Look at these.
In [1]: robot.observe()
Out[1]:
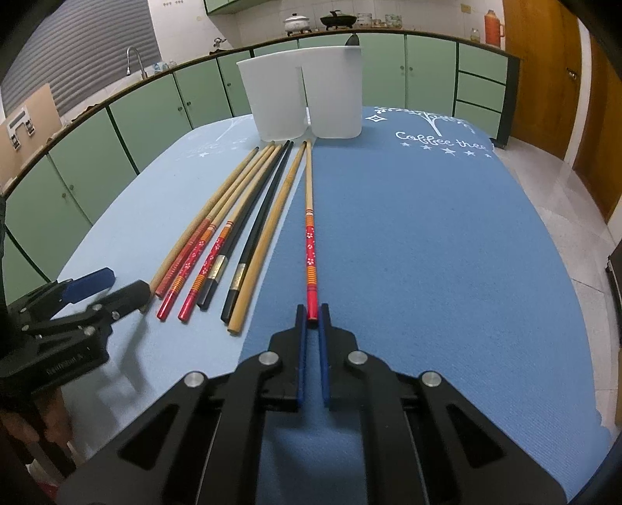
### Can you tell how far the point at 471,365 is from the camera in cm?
It's about 9.3 centimetres away.

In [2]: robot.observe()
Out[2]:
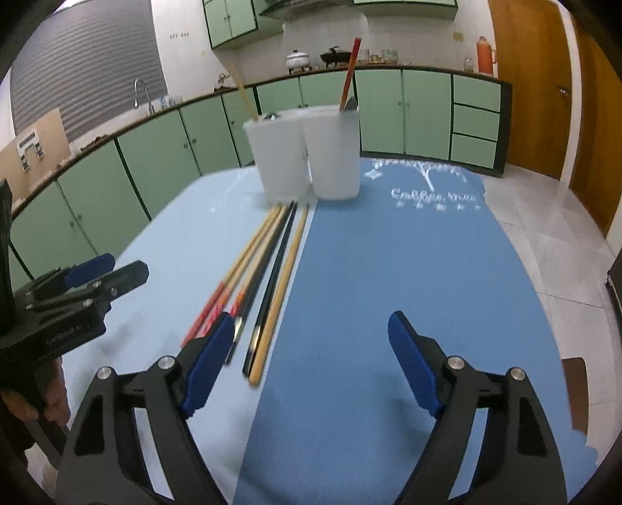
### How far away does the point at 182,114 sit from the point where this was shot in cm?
It's roughly 122.4 centimetres from the lens.

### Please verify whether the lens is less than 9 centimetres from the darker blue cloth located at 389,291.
No

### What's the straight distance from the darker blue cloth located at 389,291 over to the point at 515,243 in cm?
Approximately 116.3 centimetres.

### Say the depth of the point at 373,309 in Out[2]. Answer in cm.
I'd say 18.4 centimetres.

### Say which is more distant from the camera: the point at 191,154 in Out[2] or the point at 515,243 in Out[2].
The point at 191,154 in Out[2] sits farther back.

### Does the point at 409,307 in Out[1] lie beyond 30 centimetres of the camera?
No

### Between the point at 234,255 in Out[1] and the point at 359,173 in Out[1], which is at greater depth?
The point at 359,173 in Out[1], it's more distant.

